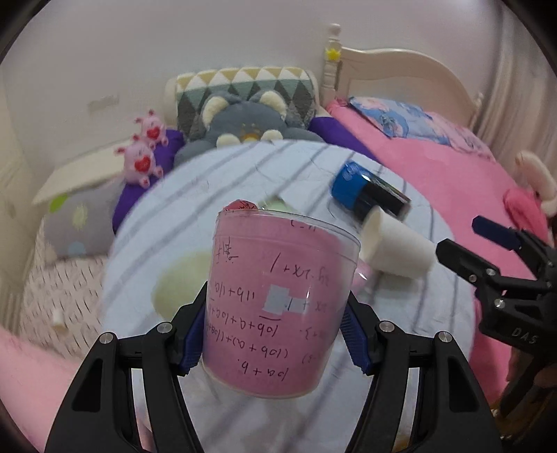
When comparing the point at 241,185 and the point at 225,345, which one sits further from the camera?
the point at 241,185

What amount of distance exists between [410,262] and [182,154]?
2.578 ft

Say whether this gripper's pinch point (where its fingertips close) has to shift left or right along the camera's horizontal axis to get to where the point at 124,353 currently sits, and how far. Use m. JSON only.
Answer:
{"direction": "left", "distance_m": 0.058}

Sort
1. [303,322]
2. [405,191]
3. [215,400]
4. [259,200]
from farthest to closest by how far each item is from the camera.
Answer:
[405,191]
[259,200]
[215,400]
[303,322]

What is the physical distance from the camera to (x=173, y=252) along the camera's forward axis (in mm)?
251

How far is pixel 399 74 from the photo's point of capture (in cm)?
93.7

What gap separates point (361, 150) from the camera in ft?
2.423

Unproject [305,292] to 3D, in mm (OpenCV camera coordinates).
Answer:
(11, 22, 70)

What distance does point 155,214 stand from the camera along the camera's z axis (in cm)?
29.2

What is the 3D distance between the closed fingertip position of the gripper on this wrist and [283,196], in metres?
0.213

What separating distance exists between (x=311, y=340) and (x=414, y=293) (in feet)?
0.741

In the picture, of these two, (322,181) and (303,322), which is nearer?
(303,322)

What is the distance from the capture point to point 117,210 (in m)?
0.495

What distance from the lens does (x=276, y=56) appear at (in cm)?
85.2

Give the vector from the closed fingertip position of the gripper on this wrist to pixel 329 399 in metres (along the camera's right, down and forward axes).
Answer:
(0.052, 0.125, 0.019)

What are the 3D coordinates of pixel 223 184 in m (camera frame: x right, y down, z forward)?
(-0.083, -0.073, 0.340)

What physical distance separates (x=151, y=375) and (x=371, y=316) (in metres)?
0.088

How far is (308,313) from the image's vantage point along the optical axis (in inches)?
2.77

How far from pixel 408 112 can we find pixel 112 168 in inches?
66.46

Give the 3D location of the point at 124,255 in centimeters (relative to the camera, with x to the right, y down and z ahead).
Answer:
(-20.6, 3.7, 24.2)

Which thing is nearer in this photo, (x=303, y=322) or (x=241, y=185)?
(x=303, y=322)

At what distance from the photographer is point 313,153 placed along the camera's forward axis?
0.414 metres

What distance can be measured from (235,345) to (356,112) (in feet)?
4.132

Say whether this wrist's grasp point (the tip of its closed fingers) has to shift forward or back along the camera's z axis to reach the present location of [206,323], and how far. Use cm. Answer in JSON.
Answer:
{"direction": "back", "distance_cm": 5.1}

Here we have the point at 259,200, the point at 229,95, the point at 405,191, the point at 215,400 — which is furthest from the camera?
the point at 229,95

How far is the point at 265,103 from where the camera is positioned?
2.610 feet

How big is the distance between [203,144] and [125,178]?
1.129 feet
